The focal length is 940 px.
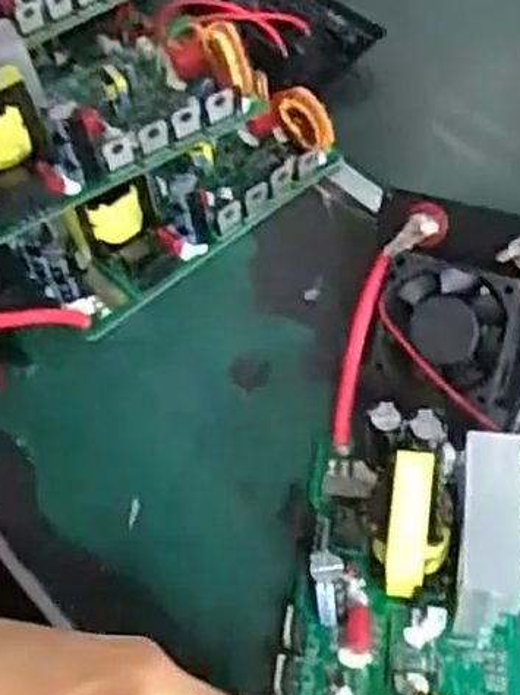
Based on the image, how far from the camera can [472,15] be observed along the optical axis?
129.2 cm

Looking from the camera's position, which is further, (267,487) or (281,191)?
(281,191)

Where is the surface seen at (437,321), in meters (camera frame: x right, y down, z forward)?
(0.081, -0.012, 0.429)

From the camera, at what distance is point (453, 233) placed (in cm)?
44.1

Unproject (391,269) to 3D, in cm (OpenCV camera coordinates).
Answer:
(6.1, -3.6, 43.6)

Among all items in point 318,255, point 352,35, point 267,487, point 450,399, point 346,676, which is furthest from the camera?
point 352,35

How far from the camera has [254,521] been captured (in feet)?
1.508

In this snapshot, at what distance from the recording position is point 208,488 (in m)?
0.476

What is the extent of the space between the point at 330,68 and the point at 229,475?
0.965 ft

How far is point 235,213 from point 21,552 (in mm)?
217

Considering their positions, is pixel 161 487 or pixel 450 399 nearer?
pixel 450 399

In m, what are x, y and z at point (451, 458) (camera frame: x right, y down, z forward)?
(0.091, 0.052, 0.440)

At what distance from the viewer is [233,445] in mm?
487

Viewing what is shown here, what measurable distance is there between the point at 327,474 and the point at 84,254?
0.631 ft

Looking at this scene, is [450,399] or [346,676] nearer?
[346,676]

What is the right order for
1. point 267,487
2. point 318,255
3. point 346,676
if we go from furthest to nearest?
point 318,255
point 267,487
point 346,676

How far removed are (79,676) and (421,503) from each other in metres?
0.157

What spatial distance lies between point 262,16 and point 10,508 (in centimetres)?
32.3

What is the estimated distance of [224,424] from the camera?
1.623 ft

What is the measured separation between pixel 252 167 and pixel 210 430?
17.3 centimetres

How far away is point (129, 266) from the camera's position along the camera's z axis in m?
0.530

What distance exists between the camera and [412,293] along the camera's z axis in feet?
1.442

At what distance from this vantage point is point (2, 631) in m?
0.335
